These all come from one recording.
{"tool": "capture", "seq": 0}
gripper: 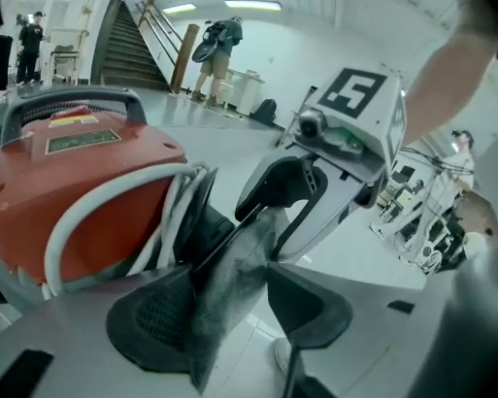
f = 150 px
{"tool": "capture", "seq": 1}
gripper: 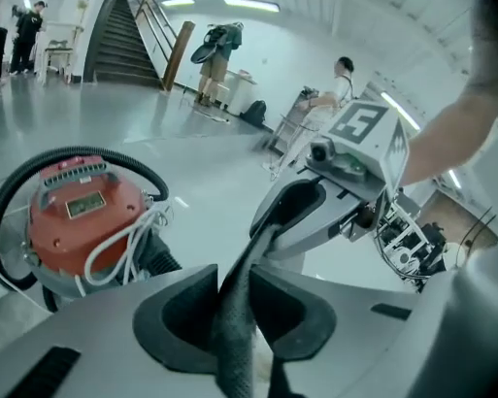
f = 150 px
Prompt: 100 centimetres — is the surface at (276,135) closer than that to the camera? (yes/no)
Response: no

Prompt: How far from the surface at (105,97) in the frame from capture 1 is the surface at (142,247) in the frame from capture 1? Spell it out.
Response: one hundred forty-seven centimetres

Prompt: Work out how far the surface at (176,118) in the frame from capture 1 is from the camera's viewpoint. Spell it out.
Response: ninety-nine centimetres

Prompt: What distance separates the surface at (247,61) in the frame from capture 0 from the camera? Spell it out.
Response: two hundred forty-one centimetres

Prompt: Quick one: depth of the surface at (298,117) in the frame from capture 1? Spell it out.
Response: two hundred fifty-six centimetres

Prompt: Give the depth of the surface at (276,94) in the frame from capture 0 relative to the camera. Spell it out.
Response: two hundred fifty-five centimetres

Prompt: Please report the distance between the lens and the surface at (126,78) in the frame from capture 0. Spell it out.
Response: one hundred twenty-five centimetres

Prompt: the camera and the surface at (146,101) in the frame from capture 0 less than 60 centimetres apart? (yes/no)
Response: no

